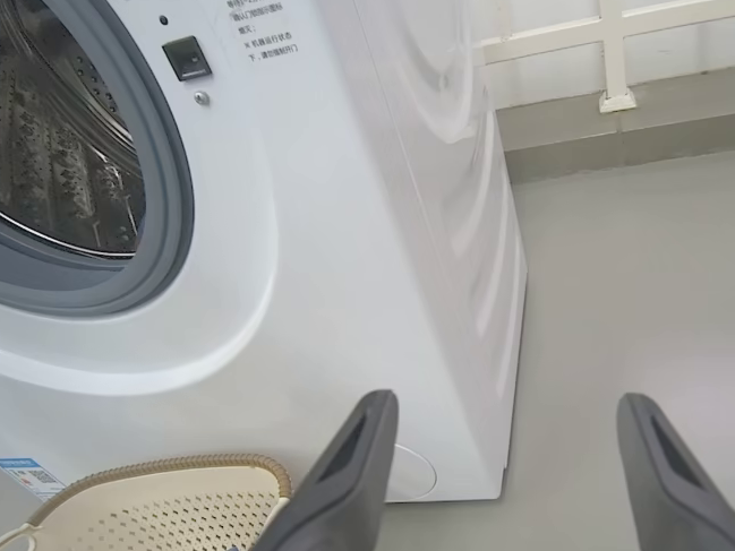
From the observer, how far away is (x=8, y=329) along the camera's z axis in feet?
1.855

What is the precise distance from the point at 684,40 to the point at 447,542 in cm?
112.3

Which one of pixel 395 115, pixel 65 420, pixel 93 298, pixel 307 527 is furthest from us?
pixel 65 420

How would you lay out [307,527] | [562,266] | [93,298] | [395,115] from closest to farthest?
[307,527]
[395,115]
[93,298]
[562,266]

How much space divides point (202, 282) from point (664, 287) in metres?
0.577

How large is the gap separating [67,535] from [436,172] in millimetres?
504

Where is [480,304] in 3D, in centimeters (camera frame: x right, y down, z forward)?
(10.9, 2.9, 53.2)

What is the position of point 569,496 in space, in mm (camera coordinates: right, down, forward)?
(197, 219, 514)

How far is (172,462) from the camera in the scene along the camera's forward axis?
0.577 meters

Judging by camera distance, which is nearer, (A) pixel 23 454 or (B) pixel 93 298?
(B) pixel 93 298

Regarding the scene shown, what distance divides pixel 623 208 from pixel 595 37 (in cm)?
34.5

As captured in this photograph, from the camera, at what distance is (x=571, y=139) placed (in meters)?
1.015

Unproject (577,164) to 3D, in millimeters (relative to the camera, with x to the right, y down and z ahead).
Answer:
(398, -213, 1033)

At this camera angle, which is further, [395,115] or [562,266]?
[562,266]

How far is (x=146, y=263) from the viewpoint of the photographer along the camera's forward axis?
46.8 centimetres

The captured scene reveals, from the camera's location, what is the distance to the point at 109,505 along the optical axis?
0.609 m

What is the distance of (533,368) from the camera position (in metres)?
0.675

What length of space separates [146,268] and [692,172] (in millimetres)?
883

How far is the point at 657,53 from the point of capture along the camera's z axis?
3.733 ft

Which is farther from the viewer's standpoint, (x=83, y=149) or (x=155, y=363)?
(x=83, y=149)

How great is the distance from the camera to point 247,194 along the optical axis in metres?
0.402

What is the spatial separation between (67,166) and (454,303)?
1.505 feet

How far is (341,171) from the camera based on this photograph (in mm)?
354
